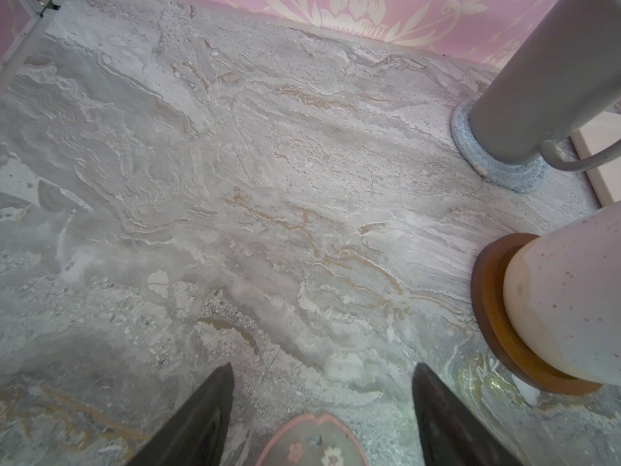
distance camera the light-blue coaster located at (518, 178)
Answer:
23.7 centimetres
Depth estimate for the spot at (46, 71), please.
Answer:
20.9 centimetres
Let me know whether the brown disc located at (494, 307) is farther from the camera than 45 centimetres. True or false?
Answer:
false
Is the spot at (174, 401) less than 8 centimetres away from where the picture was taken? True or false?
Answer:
false
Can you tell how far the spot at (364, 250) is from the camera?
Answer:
19.3 centimetres
